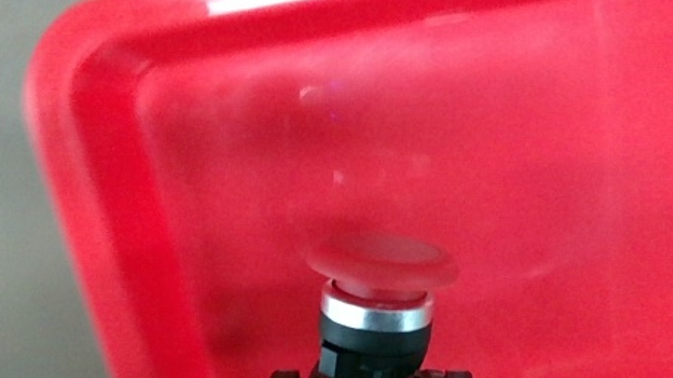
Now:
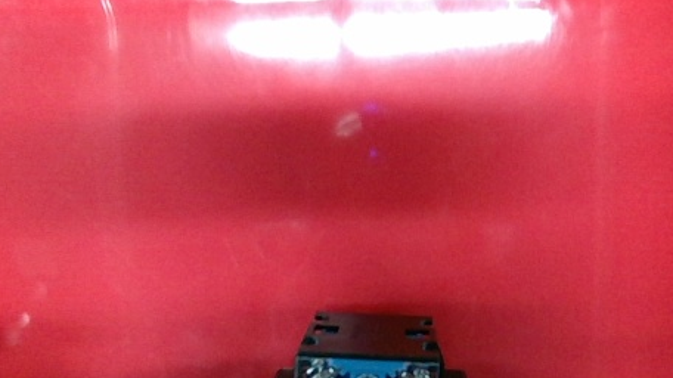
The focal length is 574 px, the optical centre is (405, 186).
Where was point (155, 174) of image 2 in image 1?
[475, 145]
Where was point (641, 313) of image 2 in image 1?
out of view
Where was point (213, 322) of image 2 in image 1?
[515, 241]
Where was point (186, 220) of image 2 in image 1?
[496, 174]
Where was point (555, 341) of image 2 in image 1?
out of view
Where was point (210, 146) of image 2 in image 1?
[510, 121]
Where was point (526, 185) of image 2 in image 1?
out of view
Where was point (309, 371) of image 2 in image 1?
moved
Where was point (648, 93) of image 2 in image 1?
out of view
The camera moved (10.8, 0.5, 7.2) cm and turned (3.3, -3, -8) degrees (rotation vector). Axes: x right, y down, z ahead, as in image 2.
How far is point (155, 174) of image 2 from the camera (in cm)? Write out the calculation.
Same point in image 1: (475, 145)
Lens distortion: small
Corrected for the turn = (475, 145) rotated by (-3.3, 3, 8) degrees = (508, 190)
Disparity in x = 508 - 155 = 353 px
Pixels from centre = 508 - 405 = 103 px
Depth = (focal length × move right - pixels from centre × move ahead) / disparity = (574 × 10.8 - 103 × 7.2) / 353 = (6199.2 - 741.6) / 353 = 5457.6 / 353 = 15.5 cm
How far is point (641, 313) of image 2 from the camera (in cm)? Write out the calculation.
Same point in image 1: out of view, so can't triangulate
Depth ≈ 16.6 cm
